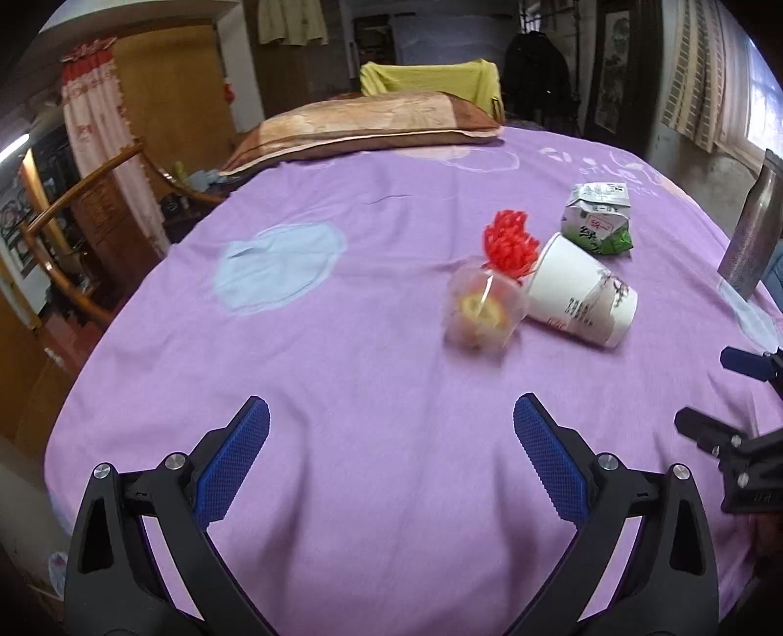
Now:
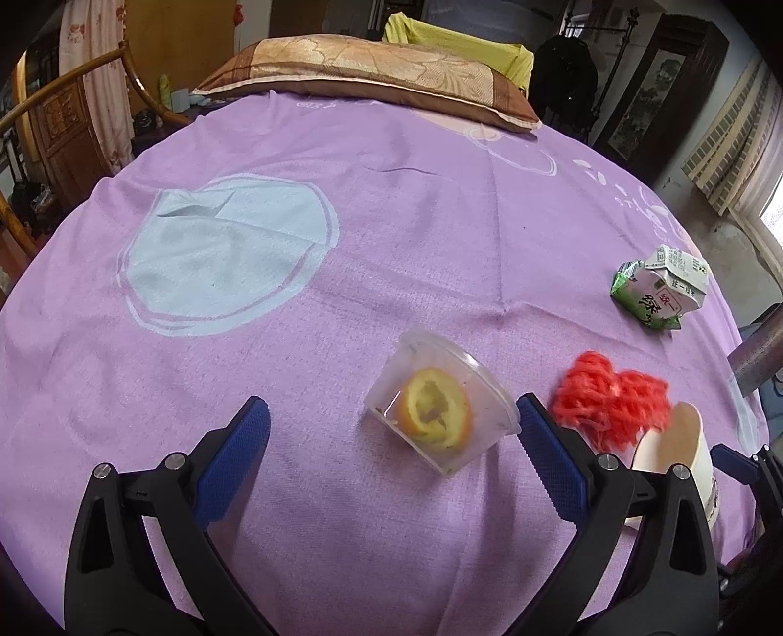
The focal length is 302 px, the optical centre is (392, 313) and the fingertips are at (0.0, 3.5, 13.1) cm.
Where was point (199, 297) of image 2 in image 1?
[266, 292]
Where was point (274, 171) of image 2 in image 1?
[300, 219]
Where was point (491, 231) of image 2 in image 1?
[449, 221]
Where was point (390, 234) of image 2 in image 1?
[379, 239]
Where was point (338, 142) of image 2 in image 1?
[340, 191]
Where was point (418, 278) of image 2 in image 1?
[397, 255]
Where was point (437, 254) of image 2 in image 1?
[409, 241]
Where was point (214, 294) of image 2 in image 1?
[275, 289]
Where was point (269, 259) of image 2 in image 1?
[306, 265]
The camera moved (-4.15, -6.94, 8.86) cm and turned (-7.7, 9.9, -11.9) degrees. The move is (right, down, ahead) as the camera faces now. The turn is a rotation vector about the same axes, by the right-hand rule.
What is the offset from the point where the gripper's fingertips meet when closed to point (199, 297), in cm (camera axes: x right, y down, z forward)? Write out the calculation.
In image 1: (266, 292)
Lens distortion: significant, but it mostly cancels in the depth
Corrected for the turn = (266, 292) rotated by (7.7, -9.9, 11.9) degrees = (208, 212)
Disparity in y = 212 - 297 = -85 px
Pixels from centre = 212 - 313 = -101 px
Depth = (focal length * move down - pixels from centre * move ahead) / disparity = (302 * (-6.94) - (-101) * 8.86) / (-85) = (-2095.88 - (-894.86)) / (-85) = -1201.02 / (-85) = 14.1 cm
Right of the camera ~ -10.5 cm
Down from the camera ~ -0.9 cm
From the fingertips = (right, down, depth) - fingertips = (-10.5, -0.9, 14.1) - (0.0, 3.5, 13.1) = (-10.5, -4.4, 1.0) cm
If I closed now, would that point be between the fingertips? no
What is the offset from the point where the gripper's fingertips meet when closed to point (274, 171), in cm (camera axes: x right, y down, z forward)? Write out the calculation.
In image 1: (300, 219)
Lens distortion: too large to triangulate
Depth ~ 21.7 cm
Right of the camera ~ -9.8 cm
Down from the camera ~ -11.8 cm
From the fingertips = (right, down, depth) - fingertips = (-9.8, -11.8, 21.7) - (0.0, 3.5, 13.1) = (-9.8, -15.3, 8.6) cm
If I closed now, would that point be between the fingertips? no
